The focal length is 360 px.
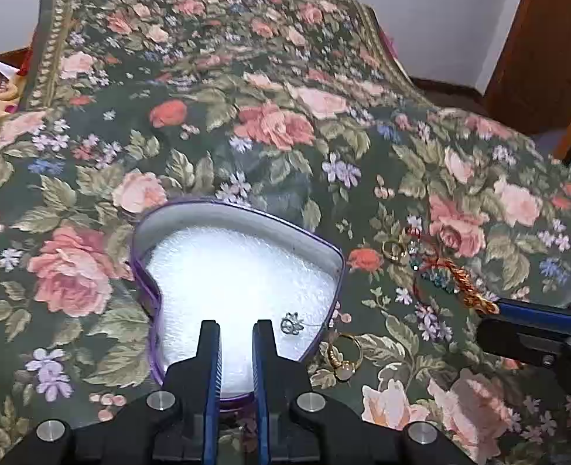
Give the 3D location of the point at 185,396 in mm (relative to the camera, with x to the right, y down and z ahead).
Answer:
(-23, 39, 77)

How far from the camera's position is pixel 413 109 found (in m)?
0.328

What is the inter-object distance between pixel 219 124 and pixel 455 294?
7.53 inches

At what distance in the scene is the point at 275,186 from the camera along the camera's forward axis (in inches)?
8.61

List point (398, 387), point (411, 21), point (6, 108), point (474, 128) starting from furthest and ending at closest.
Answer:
1. point (411, 21)
2. point (6, 108)
3. point (474, 128)
4. point (398, 387)

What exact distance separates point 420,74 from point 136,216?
206.0 centimetres

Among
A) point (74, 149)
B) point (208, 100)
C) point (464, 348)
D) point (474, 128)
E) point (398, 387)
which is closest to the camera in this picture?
point (398, 387)

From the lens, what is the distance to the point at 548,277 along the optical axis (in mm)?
202

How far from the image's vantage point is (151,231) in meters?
0.158

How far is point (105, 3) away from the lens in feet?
1.482

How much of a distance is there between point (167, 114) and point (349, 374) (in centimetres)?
20.1

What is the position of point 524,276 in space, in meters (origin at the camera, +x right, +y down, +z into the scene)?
(0.172, 0.029, 0.214)

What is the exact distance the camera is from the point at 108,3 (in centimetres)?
45.5

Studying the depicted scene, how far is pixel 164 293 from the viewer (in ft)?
0.479

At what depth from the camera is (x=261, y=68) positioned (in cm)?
37.8

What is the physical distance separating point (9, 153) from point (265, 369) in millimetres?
230

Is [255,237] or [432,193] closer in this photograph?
[255,237]

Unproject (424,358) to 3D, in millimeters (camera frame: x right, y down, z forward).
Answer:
(75, 65, 173)

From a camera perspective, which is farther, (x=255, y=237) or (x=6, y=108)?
(x=6, y=108)

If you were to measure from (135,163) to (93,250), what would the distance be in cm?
7.1

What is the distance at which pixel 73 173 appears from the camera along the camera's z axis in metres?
0.200

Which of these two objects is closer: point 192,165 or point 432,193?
point 192,165
